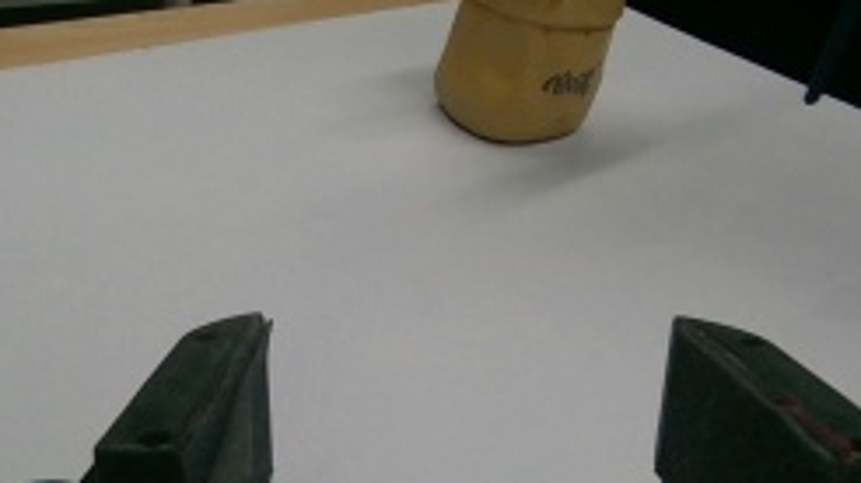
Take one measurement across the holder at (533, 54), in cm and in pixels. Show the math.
True span ≈ 7.3 cm
Opposite edges: (457, 18), (600, 65)
Span in pixels = √((600 - 457)² + (65 - 18)²) = 151 px
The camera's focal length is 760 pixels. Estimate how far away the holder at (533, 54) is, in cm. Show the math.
Distance = focal length × true span / span in pixels = 760 × 7.3 / 151 = 36.7 cm
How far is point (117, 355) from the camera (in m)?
0.232
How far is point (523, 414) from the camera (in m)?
0.240
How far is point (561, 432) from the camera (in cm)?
23.6
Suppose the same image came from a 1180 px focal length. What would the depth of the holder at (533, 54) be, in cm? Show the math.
Distance = focal length × true span / span in pixels = 1180 × 7.3 / 151 = 57.0 cm
